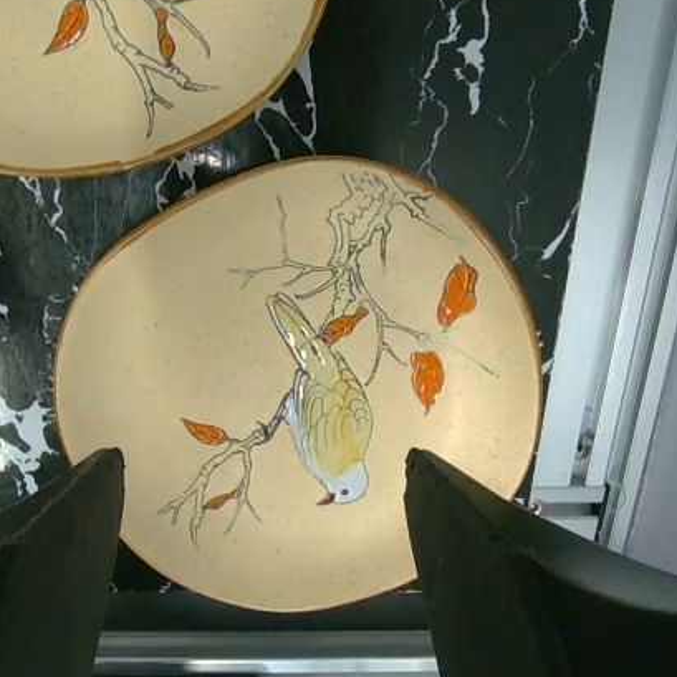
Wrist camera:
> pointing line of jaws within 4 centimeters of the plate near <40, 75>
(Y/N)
N.
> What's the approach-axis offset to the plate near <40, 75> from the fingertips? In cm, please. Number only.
15.6
